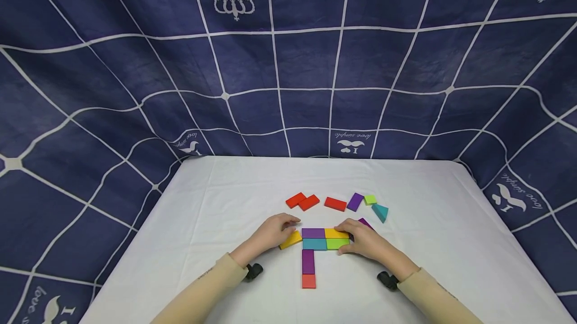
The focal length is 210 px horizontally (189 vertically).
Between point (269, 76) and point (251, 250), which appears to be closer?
point (251, 250)

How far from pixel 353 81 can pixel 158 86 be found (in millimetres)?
535

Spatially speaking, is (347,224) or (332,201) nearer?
(347,224)

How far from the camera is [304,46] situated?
494 millimetres

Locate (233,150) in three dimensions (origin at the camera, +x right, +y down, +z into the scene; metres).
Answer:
(-0.225, -0.047, 0.789)

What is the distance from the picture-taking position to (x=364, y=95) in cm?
58.3

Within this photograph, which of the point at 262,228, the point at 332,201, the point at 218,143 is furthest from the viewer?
the point at 218,143

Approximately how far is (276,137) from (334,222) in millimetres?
358

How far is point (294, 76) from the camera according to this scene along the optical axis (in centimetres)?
55.8

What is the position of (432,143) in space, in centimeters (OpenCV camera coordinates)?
(45.2, -6.7, 66.9)

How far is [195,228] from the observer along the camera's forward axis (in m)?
0.587

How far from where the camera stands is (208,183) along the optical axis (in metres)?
0.695

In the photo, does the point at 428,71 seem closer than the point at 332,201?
Yes

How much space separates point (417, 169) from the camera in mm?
713

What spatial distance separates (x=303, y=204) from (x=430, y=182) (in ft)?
1.371

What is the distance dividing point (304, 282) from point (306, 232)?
0.415 ft

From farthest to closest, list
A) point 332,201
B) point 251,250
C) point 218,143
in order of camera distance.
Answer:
point 218,143 → point 332,201 → point 251,250

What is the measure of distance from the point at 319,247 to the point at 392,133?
449 millimetres

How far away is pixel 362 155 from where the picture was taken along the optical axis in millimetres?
757

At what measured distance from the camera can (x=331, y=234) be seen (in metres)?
0.540

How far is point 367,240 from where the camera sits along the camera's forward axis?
1.475 ft

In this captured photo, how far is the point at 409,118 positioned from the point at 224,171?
62.4 cm

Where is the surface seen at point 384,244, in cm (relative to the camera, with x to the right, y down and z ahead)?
(19.7, 19.7, 44.4)
